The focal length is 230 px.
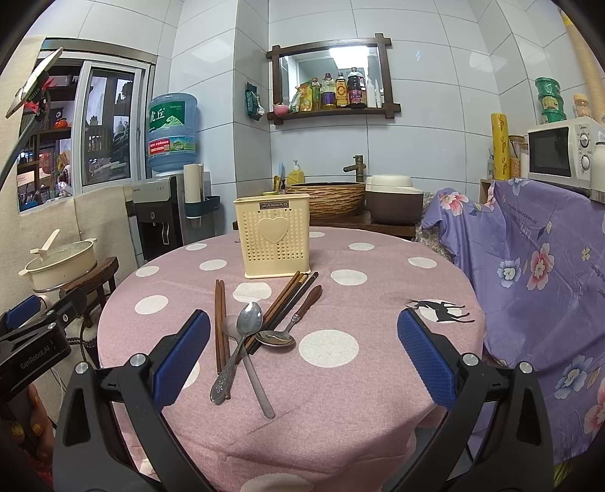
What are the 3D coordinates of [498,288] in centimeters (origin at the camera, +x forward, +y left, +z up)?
(62.6, -72.5, -16.2)

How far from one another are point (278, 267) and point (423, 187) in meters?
1.076

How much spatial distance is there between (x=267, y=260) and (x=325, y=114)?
105.2cm

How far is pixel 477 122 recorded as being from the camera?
917mm

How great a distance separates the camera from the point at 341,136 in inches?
47.63

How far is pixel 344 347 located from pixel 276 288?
18.5 cm

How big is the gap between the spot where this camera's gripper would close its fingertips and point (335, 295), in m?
0.258

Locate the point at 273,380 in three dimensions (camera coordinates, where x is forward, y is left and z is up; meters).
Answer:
(0.208, 0.030, -0.139)

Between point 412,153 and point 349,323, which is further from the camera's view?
point 412,153

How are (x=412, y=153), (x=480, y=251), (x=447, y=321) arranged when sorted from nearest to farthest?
(x=447, y=321) < (x=480, y=251) < (x=412, y=153)

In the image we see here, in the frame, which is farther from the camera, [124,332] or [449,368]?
[124,332]

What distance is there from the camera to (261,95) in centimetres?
116.5

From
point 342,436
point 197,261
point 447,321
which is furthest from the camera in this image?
point 197,261

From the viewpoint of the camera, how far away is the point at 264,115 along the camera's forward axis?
124.0 cm

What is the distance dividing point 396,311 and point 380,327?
0.161 ft

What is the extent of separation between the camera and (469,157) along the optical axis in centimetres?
100.8

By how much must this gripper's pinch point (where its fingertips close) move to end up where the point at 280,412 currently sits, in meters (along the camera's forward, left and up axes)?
(0.039, 0.022, -0.114)

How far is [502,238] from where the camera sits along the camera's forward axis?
687mm

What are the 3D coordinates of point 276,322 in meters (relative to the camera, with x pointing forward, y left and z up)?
(0.307, 0.036, -0.107)

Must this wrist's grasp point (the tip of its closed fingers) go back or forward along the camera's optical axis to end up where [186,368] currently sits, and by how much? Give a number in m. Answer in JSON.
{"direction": "back", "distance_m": 0.052}

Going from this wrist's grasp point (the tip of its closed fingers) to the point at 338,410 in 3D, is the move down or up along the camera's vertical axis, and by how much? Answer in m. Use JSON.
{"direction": "down", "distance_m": 0.112}

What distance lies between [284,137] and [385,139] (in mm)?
600

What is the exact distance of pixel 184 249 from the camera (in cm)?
65.7

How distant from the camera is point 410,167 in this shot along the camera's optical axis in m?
1.148

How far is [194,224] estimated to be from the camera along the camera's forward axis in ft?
3.121

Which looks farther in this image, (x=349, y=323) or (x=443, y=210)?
(x=443, y=210)

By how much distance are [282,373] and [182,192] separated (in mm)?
922
